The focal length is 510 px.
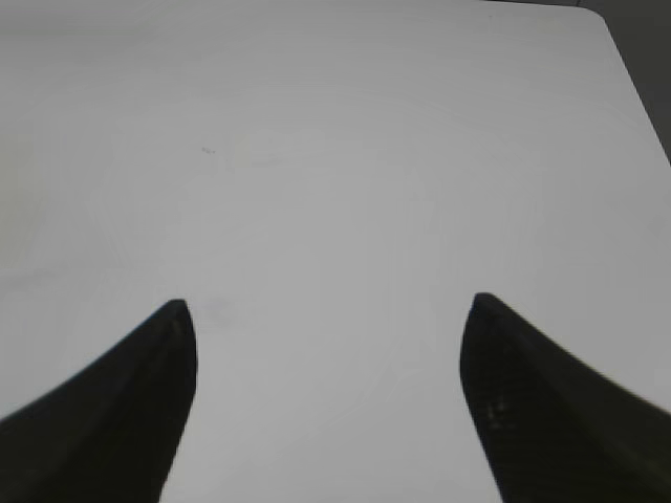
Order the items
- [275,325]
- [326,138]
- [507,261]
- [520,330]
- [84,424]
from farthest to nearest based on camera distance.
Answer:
1. [326,138]
2. [507,261]
3. [275,325]
4. [520,330]
5. [84,424]

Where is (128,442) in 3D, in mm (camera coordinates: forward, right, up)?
(85, -34, -34)

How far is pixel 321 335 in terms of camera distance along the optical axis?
1.119 feet

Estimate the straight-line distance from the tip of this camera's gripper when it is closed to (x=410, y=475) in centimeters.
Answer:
20.7

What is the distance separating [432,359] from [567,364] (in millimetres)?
253

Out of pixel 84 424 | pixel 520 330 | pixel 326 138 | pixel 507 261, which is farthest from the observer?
pixel 326 138

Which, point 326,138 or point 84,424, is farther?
point 326,138

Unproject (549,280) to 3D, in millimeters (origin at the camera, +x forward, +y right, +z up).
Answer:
(373, 153, -35)

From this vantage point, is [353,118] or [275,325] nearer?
[275,325]

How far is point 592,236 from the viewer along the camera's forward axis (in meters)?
0.40

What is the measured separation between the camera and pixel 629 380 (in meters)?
0.33

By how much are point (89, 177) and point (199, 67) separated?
0.548 feet

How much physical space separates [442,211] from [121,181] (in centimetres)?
26.1

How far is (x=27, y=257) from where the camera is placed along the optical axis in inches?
14.67

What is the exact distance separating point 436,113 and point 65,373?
36.8 cm

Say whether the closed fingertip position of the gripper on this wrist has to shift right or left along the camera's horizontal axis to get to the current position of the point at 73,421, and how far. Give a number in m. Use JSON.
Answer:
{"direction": "left", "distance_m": 0.036}

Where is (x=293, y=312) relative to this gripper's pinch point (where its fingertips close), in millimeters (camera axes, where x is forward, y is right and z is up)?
(230, -29, -29)

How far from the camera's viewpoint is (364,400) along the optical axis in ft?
1.03

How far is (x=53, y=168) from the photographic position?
1.402 ft

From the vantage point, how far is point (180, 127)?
462 mm

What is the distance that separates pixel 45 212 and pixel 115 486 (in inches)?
14.78

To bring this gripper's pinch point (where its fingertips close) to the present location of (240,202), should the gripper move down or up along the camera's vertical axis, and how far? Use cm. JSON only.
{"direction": "up", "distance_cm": 4.9}

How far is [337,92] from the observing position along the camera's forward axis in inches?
19.67

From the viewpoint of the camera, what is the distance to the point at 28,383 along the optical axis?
317 millimetres

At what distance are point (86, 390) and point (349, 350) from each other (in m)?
0.26

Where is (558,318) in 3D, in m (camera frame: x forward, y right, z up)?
(0.354, 0.151, -0.059)

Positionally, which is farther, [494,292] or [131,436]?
[494,292]
